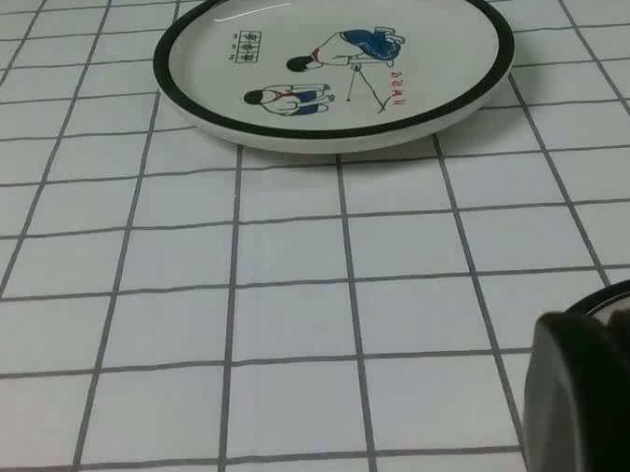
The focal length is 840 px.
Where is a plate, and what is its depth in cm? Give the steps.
Pixel: (325, 60)
Opposite edges: (154, 67), (513, 56)
Apparent size = √((513 − 154)² + (67 − 56)²) = 359 px
True size ≈ 18.3 cm
Distance from the camera = focal length × true size / apparent size = 840 × 18.3 / 359 = 42.8 cm
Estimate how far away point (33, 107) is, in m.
0.46
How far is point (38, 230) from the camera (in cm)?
37.1
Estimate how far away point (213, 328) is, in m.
0.31
